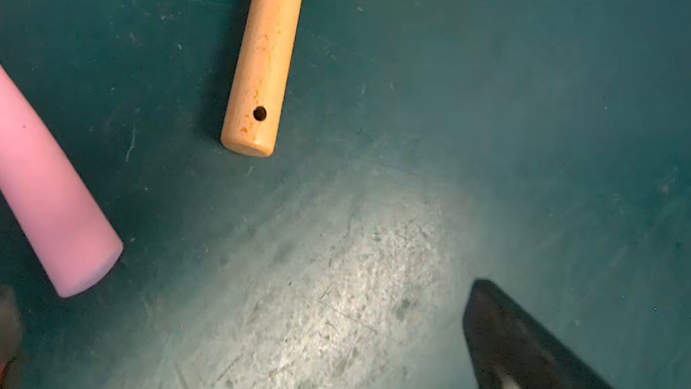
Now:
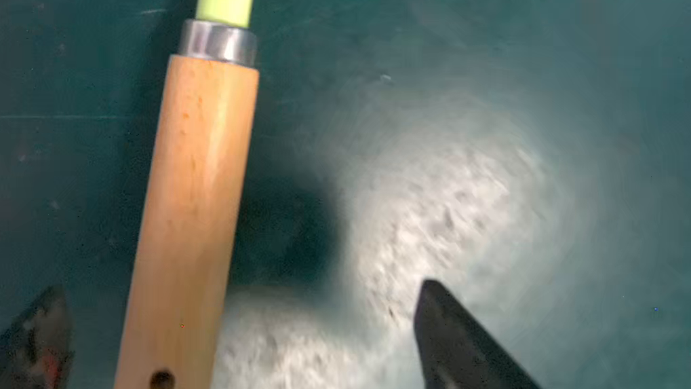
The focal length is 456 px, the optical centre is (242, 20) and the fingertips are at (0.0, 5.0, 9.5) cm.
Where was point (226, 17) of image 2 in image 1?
out of view
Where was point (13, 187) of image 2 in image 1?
[156, 33]
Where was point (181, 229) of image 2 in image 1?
[271, 39]
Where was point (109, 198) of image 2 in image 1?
[212, 48]
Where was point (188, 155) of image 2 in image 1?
[276, 5]
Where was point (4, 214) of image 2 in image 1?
[149, 47]
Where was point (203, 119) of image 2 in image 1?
out of view
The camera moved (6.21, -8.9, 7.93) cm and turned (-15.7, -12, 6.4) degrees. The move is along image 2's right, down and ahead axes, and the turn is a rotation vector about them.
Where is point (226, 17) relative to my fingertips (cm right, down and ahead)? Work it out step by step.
Match in image 1: out of view, so can't triangulate
Depth ≈ 11.2 cm
Right of the camera = (x - centre x) * depth / focal length = (226 - 242) * 11.2 / 456 = -0.4 cm
Down from the camera = (y - centre y) * depth / focal length = (17 - 20) * 11.2 / 456 = -0.1 cm
From the fingertips = (right, down, depth) - fingertips = (-0.4, -0.1, 11.2) - (0.0, 5.0, 9.5) = (-0.4, -5.1, 1.7) cm
Between the fingers? no
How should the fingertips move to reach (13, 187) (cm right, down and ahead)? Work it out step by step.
Match in image 1: (156, 33)
Lens distortion: small
With the camera's turn undone = (156, 33) rotated by (15.7, 12, -6.4) degrees = (247, -89)
Disparity in y = -89 - 187 = -276 px
Pixels from centre = -89 - 20 = -109 px
Depth = (focal length * move down - pixels from centre * move ahead) / disparity = (456 * (-8.9) - (-109) * 7.93) / (-276) = (-4058.4 - (-864.37)) / (-276) = -3194.03 / (-276) = 11.6 cm
Right of the camera ≈ -5.8 cm
Down from the camera ≈ 4.0 cm
From the fingertips = (right, down, depth) - fingertips = (-5.8, 4.0, 11.6) - (0.0, 5.0, 9.5) = (-5.8, -1.0, 2.1) cm
Between the fingers? no
